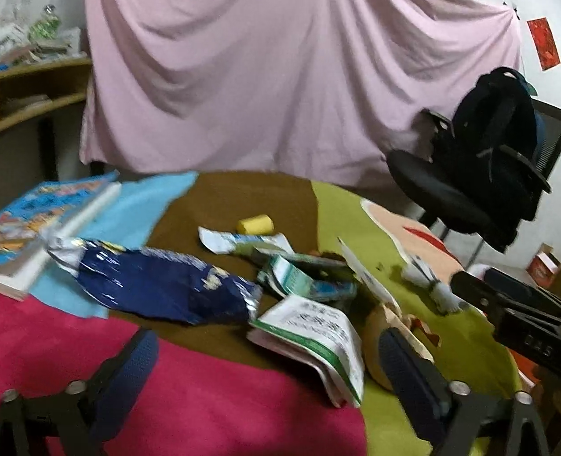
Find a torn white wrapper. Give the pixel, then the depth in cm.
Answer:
(238,241), 20.8 cm

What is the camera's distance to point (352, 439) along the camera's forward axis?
96 millimetres

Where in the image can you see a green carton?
(300,278)

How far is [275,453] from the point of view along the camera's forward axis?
0.088 m

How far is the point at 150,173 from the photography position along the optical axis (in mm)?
952

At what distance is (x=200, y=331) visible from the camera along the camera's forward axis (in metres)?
0.138

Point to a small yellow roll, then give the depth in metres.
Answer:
[255,223], 0.234 metres

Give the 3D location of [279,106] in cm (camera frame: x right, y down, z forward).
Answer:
(0.0, -45.1, 92.9)

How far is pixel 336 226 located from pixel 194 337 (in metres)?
0.185

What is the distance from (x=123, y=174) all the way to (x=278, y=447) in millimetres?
1156

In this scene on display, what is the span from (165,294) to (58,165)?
1.302m

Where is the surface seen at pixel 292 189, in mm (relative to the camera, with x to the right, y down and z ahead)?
(15, -47, 328)

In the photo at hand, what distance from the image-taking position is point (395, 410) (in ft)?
0.379

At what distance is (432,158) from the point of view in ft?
2.783

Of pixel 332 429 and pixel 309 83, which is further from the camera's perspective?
pixel 309 83

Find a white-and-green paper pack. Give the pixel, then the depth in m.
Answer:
(316, 344), 0.117 m

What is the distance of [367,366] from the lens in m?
0.138

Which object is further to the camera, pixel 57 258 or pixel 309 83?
pixel 309 83

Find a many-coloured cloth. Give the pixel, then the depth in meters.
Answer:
(220, 432), 0.091 meters

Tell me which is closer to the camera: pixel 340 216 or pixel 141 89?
pixel 340 216

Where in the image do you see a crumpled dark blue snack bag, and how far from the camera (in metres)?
(167, 287), 0.145 metres

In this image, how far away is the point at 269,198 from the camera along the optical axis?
0.988 feet

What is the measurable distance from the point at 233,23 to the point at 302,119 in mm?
449
